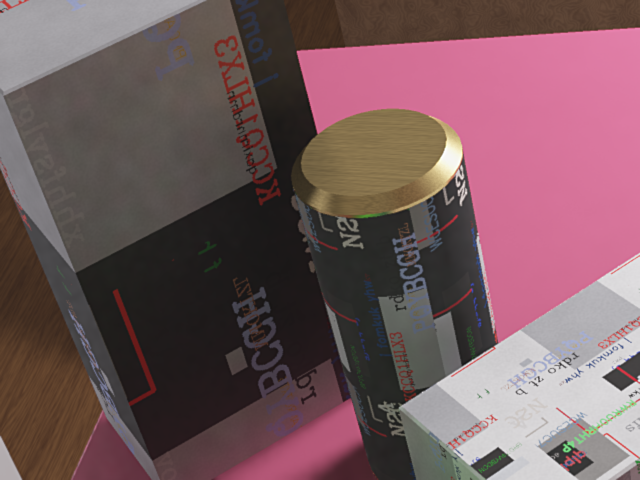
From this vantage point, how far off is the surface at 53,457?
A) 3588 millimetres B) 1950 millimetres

B)

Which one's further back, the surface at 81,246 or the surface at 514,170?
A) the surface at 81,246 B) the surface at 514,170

B)

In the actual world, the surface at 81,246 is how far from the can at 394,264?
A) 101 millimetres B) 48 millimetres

A)

